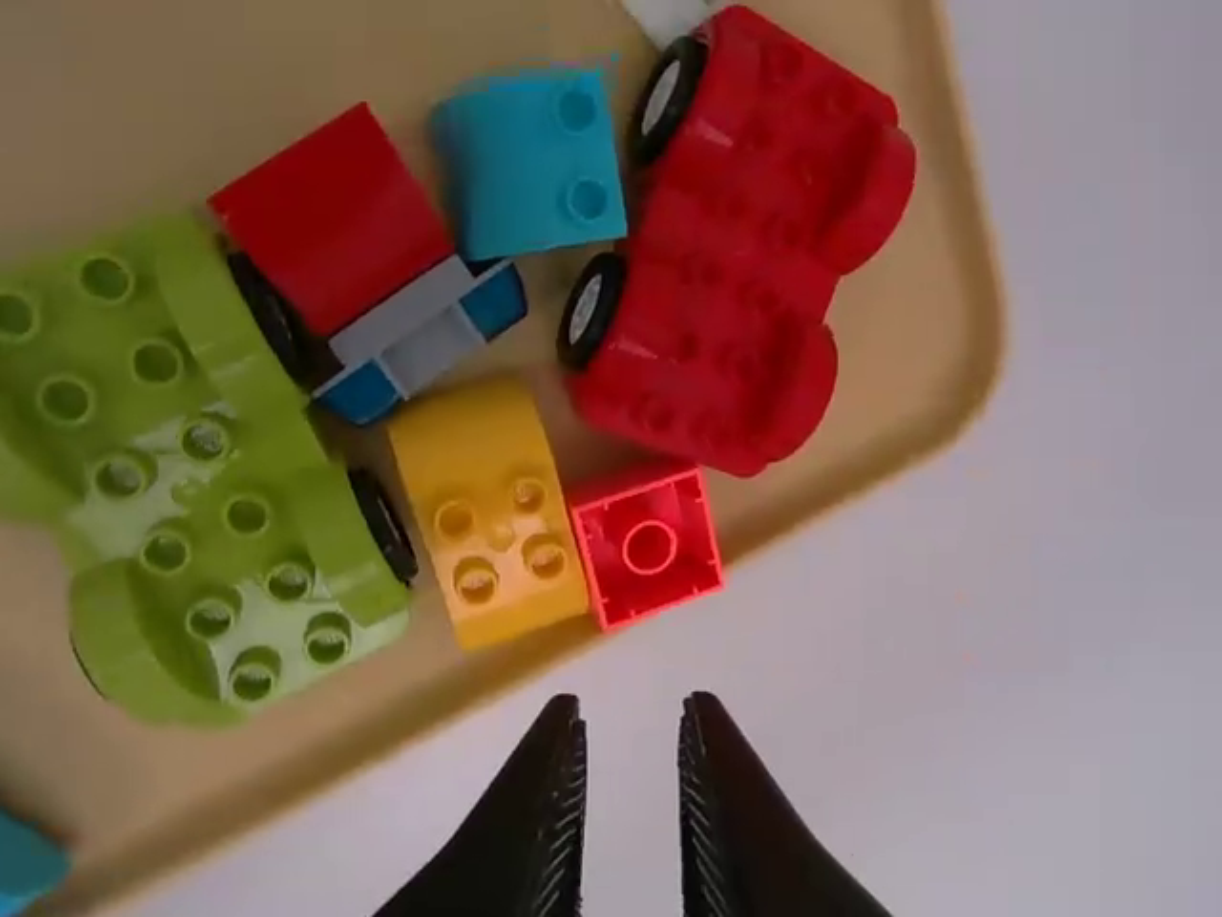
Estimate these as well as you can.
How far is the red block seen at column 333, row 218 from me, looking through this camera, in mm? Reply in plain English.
It's about 136 mm away.
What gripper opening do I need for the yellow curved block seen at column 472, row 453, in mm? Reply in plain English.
I'd estimate 31 mm.
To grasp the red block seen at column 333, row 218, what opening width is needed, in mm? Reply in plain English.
Looks like 32 mm.
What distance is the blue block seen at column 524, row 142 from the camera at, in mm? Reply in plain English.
The blue block seen at column 524, row 142 sits about 141 mm away.
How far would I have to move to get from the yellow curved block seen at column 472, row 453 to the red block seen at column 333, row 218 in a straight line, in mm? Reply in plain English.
Roughly 54 mm in a straight line.
